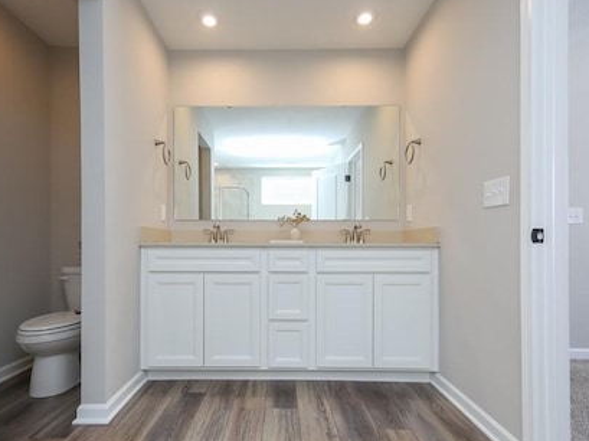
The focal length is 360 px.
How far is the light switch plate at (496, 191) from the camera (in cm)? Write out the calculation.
Opposite edges: (496, 177), (496, 207)
True size ≈ 12.5 cm
Size in the image = 207 − 177 = 30 px
Depth = focal length × true size ÷ size in the image = 360 × 12.5 ÷ 30 = 150.0 cm
